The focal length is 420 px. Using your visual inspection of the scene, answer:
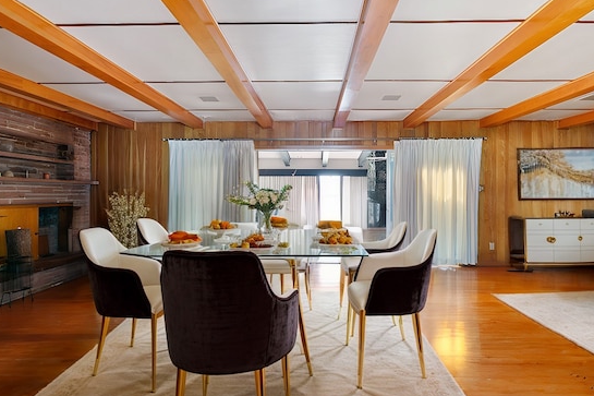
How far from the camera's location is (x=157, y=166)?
20.8ft

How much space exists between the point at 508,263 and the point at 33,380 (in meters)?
6.10

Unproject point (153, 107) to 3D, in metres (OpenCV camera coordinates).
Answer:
(-1.70, -1.07, 4.91)

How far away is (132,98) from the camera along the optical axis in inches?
188

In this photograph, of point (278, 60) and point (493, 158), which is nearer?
point (278, 60)

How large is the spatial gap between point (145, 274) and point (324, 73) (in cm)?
228

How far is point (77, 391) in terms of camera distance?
2.40 metres

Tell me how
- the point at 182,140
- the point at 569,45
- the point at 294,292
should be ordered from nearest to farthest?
the point at 294,292 < the point at 569,45 < the point at 182,140

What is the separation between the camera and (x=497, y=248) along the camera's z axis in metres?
6.31

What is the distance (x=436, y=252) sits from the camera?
621 centimetres

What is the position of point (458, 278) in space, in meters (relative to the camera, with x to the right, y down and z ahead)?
(2.09, 1.04, 5.41)

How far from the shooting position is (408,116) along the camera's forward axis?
232 inches

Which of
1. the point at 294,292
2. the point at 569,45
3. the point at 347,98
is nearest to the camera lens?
the point at 294,292

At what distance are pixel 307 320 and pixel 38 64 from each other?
318cm

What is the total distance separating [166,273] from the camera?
71.4 inches

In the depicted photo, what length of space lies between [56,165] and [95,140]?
0.75 meters

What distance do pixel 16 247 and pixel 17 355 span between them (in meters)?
1.91

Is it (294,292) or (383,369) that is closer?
(294,292)

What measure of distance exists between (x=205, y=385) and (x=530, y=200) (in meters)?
5.75

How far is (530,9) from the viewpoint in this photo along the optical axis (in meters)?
2.46

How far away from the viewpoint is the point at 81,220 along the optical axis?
6122 mm

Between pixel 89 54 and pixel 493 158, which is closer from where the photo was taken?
pixel 89 54

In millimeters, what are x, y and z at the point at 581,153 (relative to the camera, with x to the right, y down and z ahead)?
(4289, -675, 6252)
